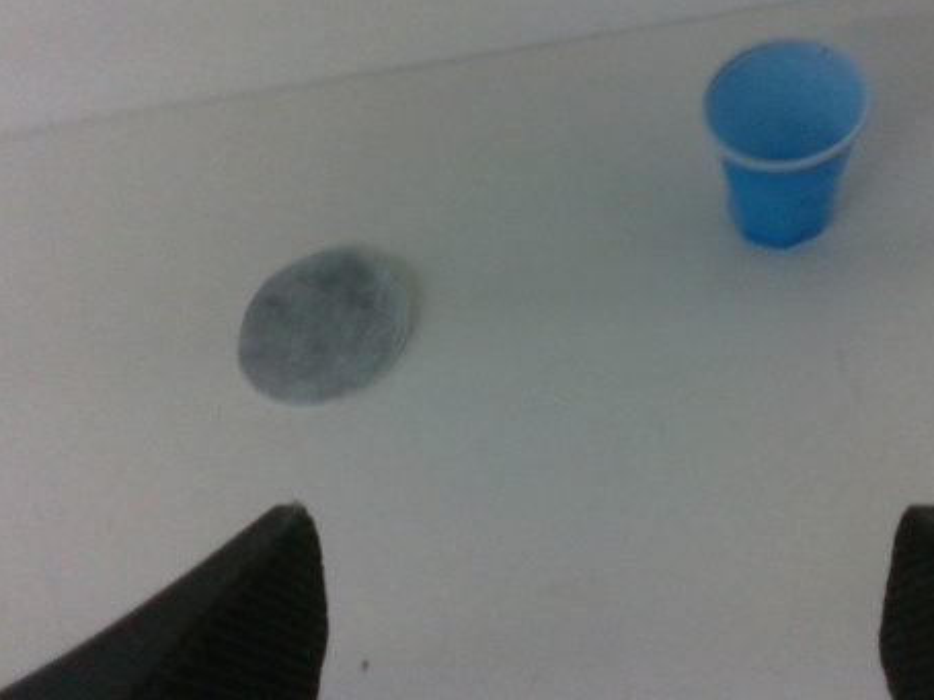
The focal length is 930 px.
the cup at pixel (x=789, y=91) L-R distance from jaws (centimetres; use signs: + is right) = +9.9
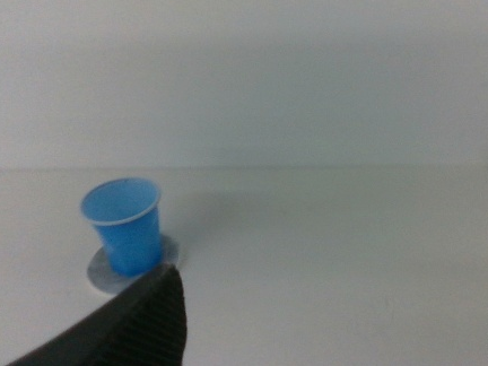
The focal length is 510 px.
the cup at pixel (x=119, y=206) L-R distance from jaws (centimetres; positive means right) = -19.3
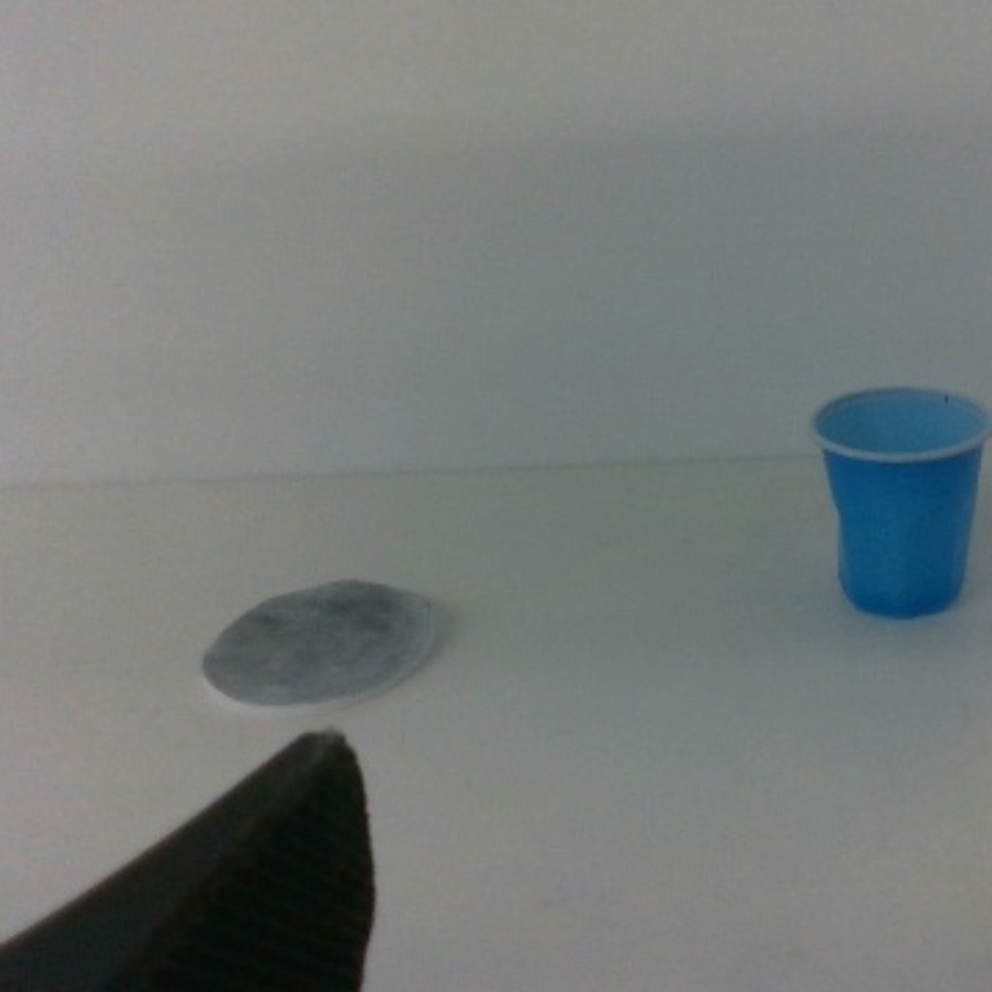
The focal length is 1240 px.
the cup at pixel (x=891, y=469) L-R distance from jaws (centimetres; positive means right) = +7.1
